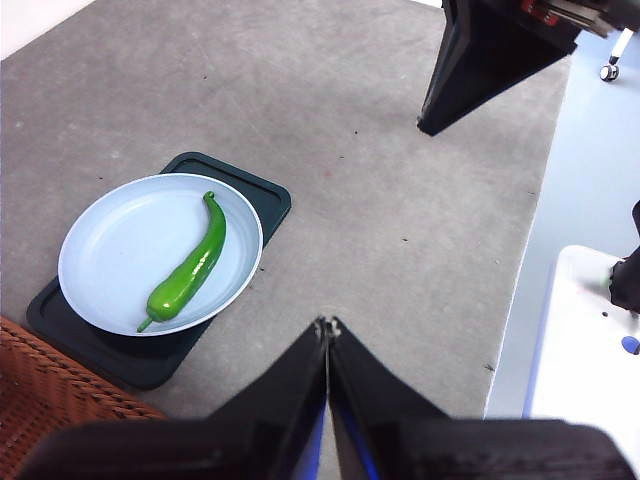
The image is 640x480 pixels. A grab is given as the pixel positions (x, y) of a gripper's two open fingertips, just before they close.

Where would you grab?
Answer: [[167, 271], [214, 333]]

